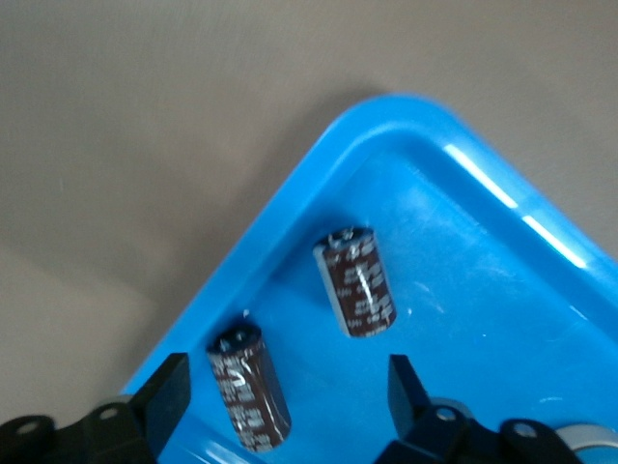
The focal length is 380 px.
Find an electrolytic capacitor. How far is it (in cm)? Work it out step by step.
Pixel: (346, 255)
Opposite edges: (327, 293), (384, 273)
Apparent size = sqrt((384 - 327)^2 + (293 - 273)^2) = 60 px
True size: about 2.7 cm
Depth = focal length * true size / apparent size = 380 * 2.7 / 60 = 17.1 cm
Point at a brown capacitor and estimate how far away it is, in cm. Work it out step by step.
Pixel: (238, 357)
Opposite edges: (223, 398), (276, 379)
Apparent size = sqrt((276 - 223)^2 + (398 - 379)^2) = 56 px
True size: about 2.8 cm
Depth = focal length * true size / apparent size = 380 * 2.8 / 56 = 19.0 cm
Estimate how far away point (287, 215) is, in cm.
15.5
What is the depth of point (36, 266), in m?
0.20
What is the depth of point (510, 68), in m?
0.17
